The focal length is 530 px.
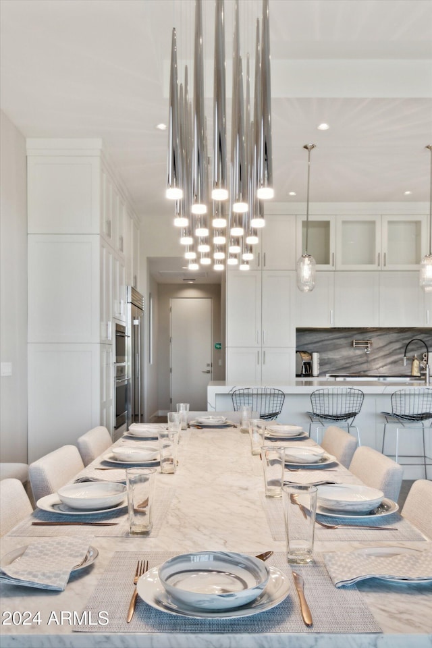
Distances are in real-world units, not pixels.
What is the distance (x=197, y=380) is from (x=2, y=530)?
26.4 ft

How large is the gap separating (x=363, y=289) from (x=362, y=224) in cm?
78

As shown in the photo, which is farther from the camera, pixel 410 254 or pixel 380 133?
pixel 410 254

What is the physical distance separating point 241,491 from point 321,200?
5050mm

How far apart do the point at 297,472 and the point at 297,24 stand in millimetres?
2328

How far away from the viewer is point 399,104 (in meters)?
3.36

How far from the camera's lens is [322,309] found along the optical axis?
6211 millimetres

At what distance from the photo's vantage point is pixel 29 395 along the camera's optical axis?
420cm

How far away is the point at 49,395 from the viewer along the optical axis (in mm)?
4215

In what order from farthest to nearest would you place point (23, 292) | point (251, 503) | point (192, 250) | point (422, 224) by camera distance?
point (422, 224) > point (23, 292) > point (192, 250) > point (251, 503)

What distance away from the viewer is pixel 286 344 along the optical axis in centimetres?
613

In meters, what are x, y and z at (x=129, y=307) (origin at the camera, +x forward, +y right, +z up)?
(5.74, -0.94, 0.18)

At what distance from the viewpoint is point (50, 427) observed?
13.8 ft

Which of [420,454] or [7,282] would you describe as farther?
[420,454]

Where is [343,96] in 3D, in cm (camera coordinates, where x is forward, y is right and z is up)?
(326, 79, 141)

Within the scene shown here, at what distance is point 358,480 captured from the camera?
5.37 feet

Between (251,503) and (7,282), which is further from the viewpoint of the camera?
(7,282)

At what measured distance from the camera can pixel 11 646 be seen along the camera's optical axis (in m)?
0.78

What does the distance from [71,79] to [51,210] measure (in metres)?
1.21

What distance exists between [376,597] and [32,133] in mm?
4120

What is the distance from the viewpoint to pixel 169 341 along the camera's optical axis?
9.47 meters

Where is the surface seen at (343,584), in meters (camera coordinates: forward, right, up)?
(0.91, 0.22, -0.45)

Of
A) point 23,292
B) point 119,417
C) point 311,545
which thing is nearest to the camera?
point 311,545
